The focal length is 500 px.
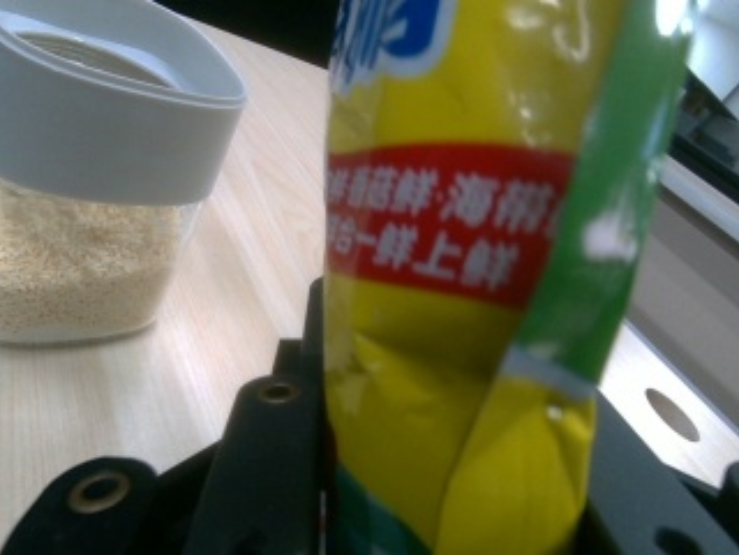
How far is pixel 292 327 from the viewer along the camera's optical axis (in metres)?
0.248

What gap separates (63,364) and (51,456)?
0.036m

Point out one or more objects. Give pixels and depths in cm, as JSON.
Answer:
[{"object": "packet", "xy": [467, 264], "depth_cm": 5.5}]

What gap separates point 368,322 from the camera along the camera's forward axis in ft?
0.197

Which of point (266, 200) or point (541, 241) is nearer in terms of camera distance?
point (541, 241)

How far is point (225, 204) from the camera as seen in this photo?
30.2 cm

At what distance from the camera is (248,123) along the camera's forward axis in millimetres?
407

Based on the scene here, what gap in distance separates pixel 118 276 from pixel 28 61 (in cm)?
7.5

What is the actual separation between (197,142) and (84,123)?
31 millimetres

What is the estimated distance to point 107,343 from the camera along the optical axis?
18.6 cm

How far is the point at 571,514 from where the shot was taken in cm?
5.9

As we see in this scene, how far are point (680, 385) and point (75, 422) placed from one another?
465 mm

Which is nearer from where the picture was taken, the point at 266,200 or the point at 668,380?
the point at 266,200

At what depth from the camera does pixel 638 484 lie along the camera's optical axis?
64 mm

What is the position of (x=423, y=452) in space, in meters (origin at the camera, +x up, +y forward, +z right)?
(-0.020, 0.058, 0.006)

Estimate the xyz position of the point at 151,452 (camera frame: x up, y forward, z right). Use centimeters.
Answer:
(-5.8, 16.3, -7.3)

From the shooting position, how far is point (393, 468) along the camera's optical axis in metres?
0.060

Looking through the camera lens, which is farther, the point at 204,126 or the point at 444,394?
the point at 204,126
